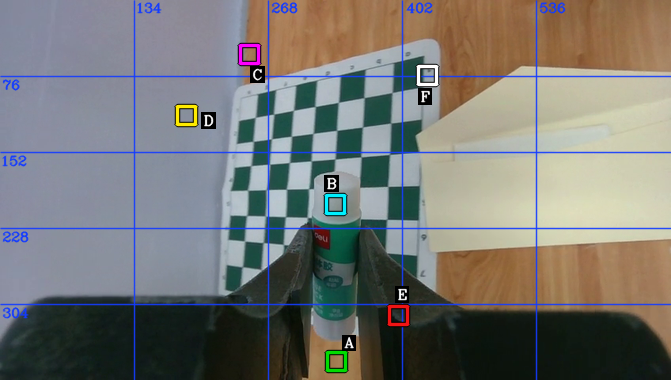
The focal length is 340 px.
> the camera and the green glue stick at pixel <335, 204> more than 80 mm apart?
yes
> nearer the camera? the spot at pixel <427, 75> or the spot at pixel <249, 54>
Between the spot at pixel <427, 75> and the spot at pixel <249, 54>, the one closer to the camera is the spot at pixel <427, 75>.
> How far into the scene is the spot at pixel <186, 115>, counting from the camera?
The camera sees the spot at pixel <186, 115> at a depth of 494 mm.
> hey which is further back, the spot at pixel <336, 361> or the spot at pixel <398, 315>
Measured from the camera, the farther of the spot at pixel <336, 361> and the spot at pixel <398, 315> is the spot at pixel <336, 361>.
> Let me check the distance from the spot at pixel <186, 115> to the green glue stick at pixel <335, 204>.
As the crow flies, the spot at pixel <186, 115> to the green glue stick at pixel <335, 204> is 447 mm.
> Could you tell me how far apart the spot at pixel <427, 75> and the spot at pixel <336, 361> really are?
The segment joining the spot at pixel <427, 75> and the spot at pixel <336, 361> has a length of 344 mm.
